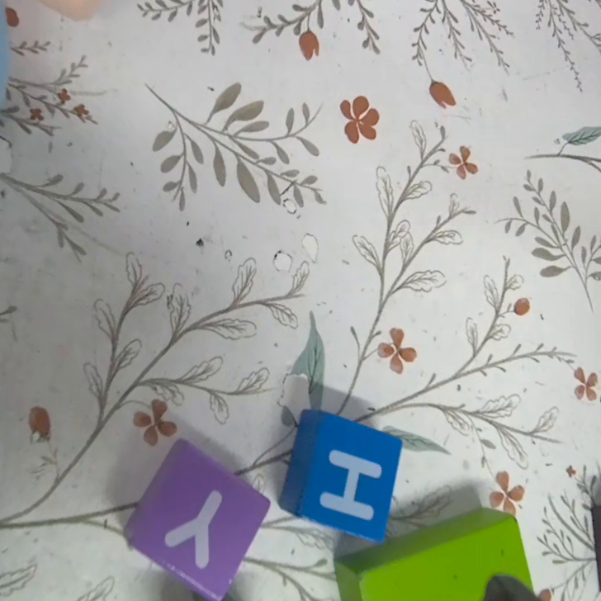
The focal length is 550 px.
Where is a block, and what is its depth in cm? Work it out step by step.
Pixel: (194, 526)
Edges: (148, 487), (246, 552)
Size in the image = sqrt((246 - 148)^2 + (552 - 487)^2) = 118 px
Physical size ≈ 3.2 cm
Distance from the camera = focal length * physical size / size in the image = 550 * 3.2 / 118 = 14.9 cm
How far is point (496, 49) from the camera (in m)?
0.225
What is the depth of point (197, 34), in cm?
18.8
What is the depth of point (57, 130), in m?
0.168
